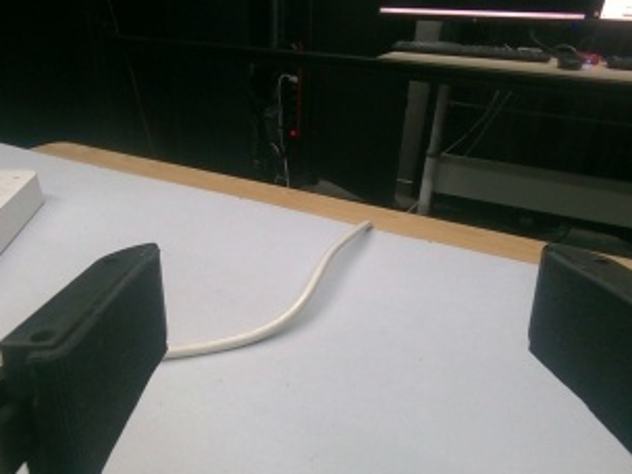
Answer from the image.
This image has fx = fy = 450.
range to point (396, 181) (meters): 2.2
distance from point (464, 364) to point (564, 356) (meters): 0.2
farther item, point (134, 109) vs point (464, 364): point (134, 109)
